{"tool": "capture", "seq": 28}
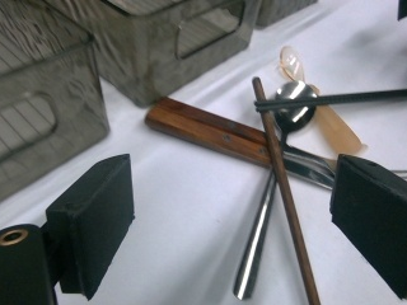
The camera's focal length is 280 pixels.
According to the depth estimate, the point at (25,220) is 16.3cm from the camera.
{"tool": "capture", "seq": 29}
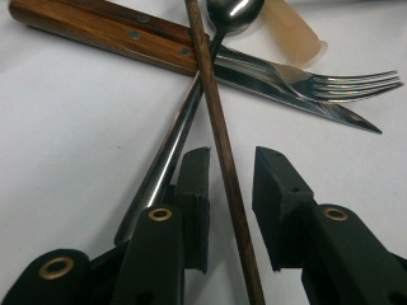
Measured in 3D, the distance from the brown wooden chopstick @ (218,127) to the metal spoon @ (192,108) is 2.9cm.
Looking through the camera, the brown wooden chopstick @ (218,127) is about 10.7cm away.
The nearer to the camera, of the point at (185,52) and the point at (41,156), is the point at (41,156).
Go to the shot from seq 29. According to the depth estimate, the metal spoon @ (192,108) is 13.1cm from the camera.
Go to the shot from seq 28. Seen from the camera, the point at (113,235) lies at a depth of 8.3cm.
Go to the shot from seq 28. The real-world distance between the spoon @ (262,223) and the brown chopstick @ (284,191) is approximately 2.5cm.
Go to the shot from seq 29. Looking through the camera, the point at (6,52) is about 13.9cm away.
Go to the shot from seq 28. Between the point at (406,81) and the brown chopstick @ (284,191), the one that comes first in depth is the brown chopstick @ (284,191).
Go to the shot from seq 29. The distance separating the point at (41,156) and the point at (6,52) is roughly 6.4cm.
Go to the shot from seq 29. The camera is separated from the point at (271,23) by 17.1cm.
